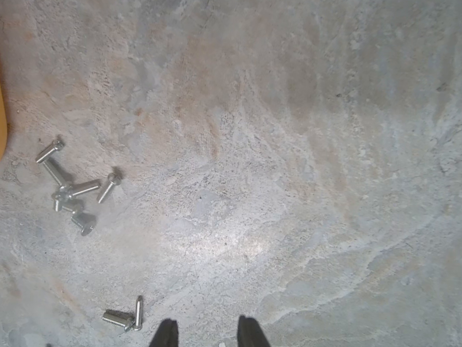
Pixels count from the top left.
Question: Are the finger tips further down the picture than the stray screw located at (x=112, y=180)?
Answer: Yes.

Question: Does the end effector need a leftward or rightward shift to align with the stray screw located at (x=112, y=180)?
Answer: Left.

